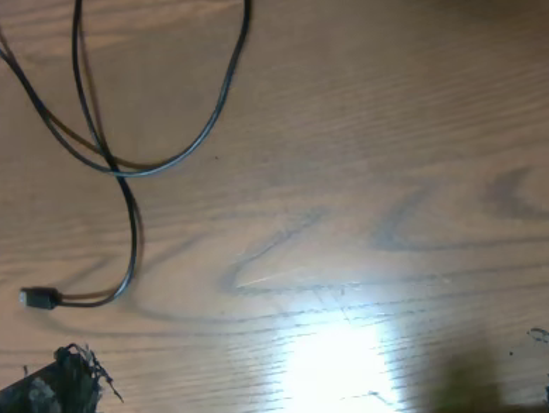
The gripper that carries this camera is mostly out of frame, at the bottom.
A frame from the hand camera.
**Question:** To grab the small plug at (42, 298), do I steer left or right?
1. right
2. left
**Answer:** 2.

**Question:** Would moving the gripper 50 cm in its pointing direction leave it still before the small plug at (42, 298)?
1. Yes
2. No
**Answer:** 2.

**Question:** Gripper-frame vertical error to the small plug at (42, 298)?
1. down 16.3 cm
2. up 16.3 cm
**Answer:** 1.

